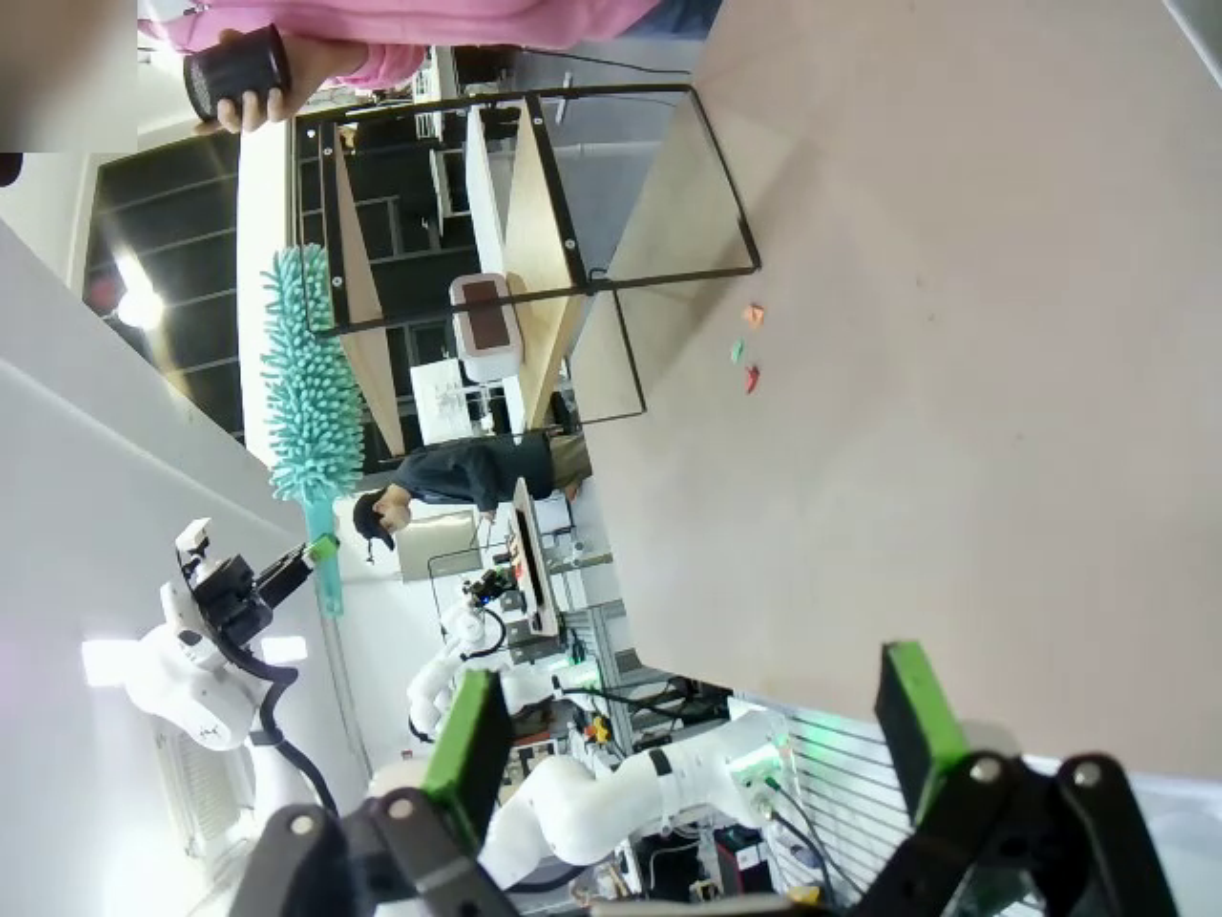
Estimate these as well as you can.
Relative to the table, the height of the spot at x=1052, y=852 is 0.21 m.
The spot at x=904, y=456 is 0.00 m above the table.
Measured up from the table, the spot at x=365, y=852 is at 0.30 m.
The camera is 0.27 m above the table.
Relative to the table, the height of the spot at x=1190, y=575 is 0.00 m.
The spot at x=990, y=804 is 0.22 m above the table.
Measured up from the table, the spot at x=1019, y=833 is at 0.21 m.
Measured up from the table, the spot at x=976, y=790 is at 0.22 m.
